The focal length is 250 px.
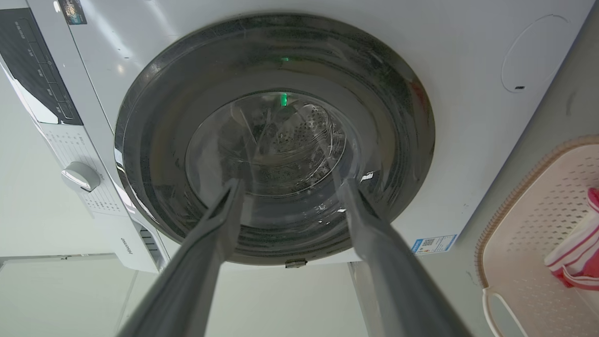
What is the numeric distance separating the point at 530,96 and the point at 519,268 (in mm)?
292

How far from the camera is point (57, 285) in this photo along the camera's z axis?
1111 millimetres

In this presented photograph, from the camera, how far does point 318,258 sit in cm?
54.9

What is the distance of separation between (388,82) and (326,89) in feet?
0.27

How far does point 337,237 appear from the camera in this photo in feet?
1.74

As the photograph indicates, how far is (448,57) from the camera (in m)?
0.36

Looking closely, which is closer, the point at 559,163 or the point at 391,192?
the point at 559,163

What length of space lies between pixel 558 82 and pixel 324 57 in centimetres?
41.2

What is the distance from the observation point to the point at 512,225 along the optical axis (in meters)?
0.39

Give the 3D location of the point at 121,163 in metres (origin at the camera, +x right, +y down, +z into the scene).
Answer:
(-0.268, -0.008, 0.363)

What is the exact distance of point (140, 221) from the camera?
0.48m

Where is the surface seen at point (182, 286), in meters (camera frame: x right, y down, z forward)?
(-0.032, 0.032, 0.067)

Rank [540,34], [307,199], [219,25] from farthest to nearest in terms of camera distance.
1. [307,199]
2. [540,34]
3. [219,25]

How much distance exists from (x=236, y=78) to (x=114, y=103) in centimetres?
20.2

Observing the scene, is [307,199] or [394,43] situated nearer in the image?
[394,43]

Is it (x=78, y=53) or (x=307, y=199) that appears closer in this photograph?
(x=78, y=53)

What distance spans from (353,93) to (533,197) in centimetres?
29.8

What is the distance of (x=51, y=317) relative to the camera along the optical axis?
100.3cm

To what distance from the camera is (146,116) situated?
0.32m

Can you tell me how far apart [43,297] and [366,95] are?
163.7 cm

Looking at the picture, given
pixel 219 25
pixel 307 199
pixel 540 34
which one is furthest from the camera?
pixel 307 199

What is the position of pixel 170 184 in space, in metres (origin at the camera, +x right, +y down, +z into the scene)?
(-0.211, 0.025, 0.401)

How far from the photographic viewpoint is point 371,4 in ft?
1.01
